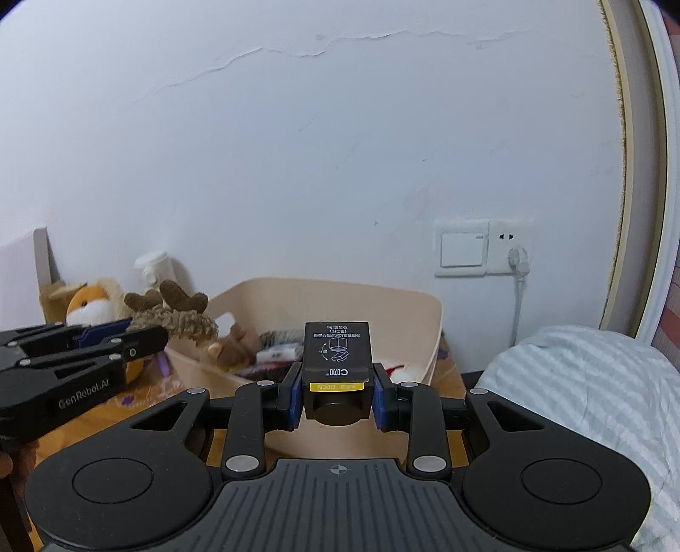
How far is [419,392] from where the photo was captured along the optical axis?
9.2 centimetres

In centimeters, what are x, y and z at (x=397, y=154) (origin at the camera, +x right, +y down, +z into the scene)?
(8.5, -20.1, 40.8)

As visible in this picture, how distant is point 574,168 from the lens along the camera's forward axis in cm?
38.2

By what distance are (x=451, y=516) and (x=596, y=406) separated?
359 mm

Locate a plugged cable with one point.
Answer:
(517, 259)

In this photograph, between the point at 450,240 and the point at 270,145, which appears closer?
the point at 270,145

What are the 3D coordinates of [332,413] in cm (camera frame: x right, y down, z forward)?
(-0.2, 4.6, 12.2)

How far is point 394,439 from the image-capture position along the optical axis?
0.235 metres

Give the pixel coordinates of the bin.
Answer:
[429,331]

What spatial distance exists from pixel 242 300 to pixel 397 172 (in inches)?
11.47

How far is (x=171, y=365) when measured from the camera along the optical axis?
48.0cm

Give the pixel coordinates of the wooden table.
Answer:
(111, 421)

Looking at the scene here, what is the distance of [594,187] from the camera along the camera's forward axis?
389 millimetres

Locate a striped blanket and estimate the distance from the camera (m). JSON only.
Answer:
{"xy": [595, 408], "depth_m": 0.255}

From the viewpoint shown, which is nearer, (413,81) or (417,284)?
(413,81)

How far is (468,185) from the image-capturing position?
0.418 metres

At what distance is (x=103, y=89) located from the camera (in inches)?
13.94

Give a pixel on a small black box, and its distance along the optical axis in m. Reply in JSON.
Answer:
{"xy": [337, 361], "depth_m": 0.124}

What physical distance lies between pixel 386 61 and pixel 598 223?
0.452m

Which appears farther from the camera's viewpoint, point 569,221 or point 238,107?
point 569,221

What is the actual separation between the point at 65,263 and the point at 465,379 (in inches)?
32.71

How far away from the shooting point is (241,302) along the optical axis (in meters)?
0.458
